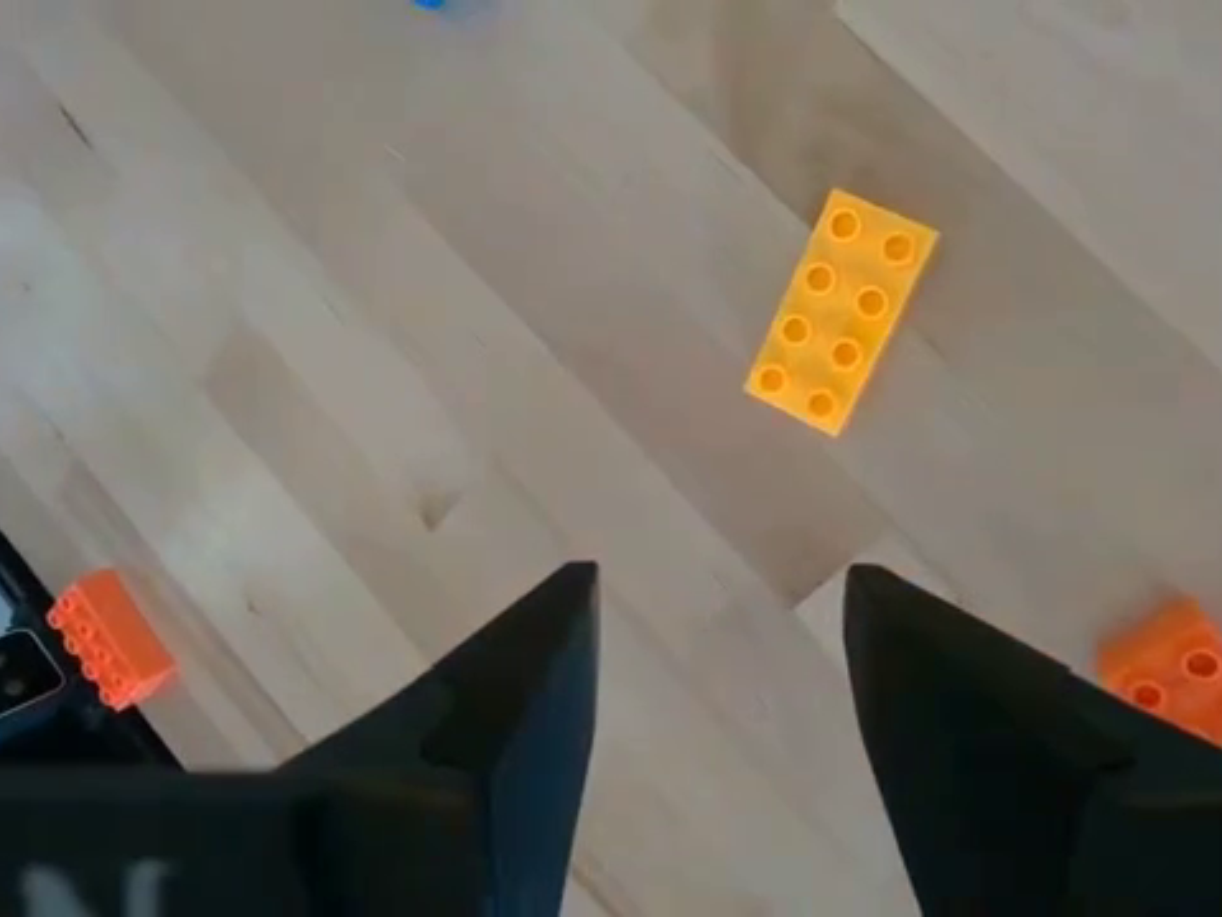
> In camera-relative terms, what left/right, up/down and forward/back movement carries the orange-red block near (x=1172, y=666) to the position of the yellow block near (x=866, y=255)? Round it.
Left 3 inches; up 5 inches; forward 0 inches
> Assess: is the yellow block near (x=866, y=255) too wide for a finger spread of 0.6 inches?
Yes
